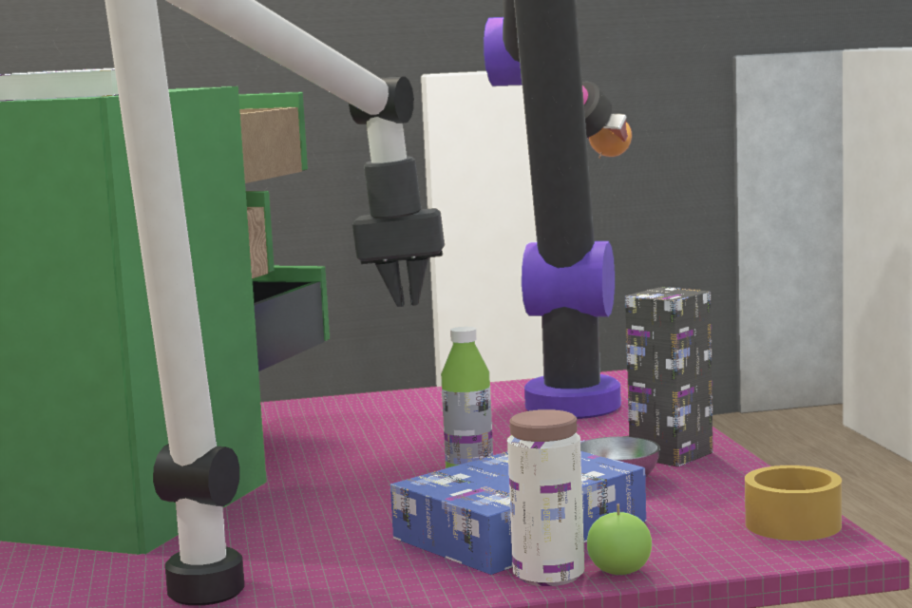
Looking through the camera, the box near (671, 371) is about 5.5 feet away.
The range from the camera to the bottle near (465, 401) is 5.5 feet.
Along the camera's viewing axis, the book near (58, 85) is 4.8 feet out.
